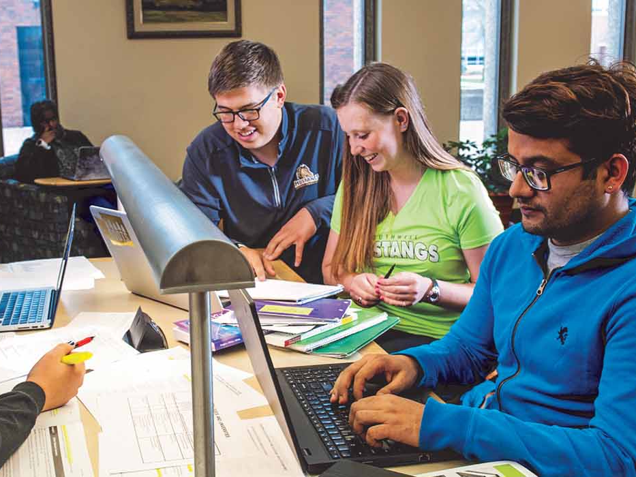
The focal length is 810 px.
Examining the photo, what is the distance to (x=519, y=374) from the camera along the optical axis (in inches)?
54.2

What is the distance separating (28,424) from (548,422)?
0.81 m

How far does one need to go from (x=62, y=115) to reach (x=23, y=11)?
82 centimetres

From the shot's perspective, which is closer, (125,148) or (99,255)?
(125,148)

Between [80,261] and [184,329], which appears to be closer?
[184,329]

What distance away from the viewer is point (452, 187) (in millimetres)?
2062

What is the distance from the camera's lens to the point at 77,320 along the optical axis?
6.41 ft

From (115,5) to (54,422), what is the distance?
529cm

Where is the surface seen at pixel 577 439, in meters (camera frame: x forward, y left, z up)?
(1.12, -0.35, -0.27)

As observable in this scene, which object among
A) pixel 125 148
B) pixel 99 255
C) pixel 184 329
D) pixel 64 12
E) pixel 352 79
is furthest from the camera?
pixel 64 12

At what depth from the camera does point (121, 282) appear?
2.36 metres

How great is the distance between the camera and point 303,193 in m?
2.75

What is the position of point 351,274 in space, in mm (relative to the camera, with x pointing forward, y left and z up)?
(2197, -89, -97)

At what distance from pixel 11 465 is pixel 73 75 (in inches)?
209

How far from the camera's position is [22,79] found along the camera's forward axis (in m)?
6.02

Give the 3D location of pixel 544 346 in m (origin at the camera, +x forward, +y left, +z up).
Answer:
(1.30, -0.35, -0.17)

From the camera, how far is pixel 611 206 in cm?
130

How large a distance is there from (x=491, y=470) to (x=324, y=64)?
5.82 meters

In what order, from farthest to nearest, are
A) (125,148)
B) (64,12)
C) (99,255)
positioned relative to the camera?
(64,12) > (99,255) > (125,148)

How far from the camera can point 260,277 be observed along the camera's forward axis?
2.18 metres

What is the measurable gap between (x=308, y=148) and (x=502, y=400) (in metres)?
1.51

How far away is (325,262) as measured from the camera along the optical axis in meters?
2.32

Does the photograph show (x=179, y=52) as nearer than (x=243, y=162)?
No
